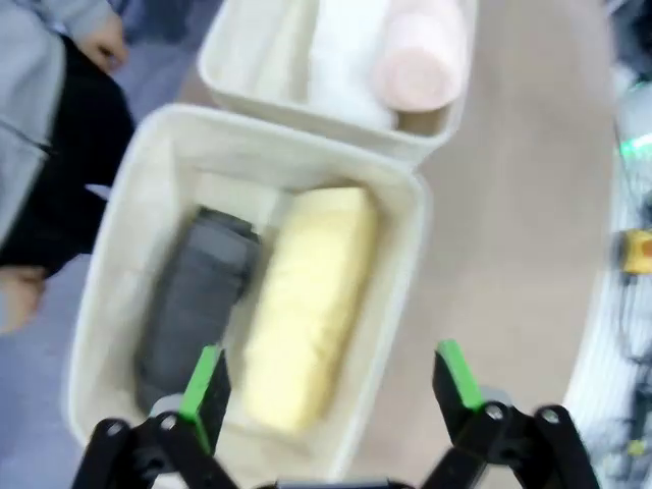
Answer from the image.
Which is the more distant of the spot at pixel (430, 449) and the dark grey towel at pixel (195, 300)?
[A] the spot at pixel (430, 449)
[B] the dark grey towel at pixel (195, 300)
-> [A] the spot at pixel (430, 449)
Which is the more distant of the white towel at pixel (341, 61) and the spot at pixel (385, 379)?
[A] the spot at pixel (385, 379)
[B] the white towel at pixel (341, 61)
-> [A] the spot at pixel (385, 379)
Which is the more distant of the pale pink towel at pixel (423, 61) and the pale yellow towel at pixel (307, 307)?
[A] the pale yellow towel
[B] the pale pink towel
-> [A] the pale yellow towel
Which is the more distant of the spot at pixel (361, 301) and the spot at pixel (57, 312)?
[A] the spot at pixel (361, 301)
[B] the spot at pixel (57, 312)
-> [B] the spot at pixel (57, 312)
Which is the more distant of the spot at pixel (141, 438) and the spot at pixel (53, 402)?
[A] the spot at pixel (141, 438)
[B] the spot at pixel (53, 402)
-> [B] the spot at pixel (53, 402)
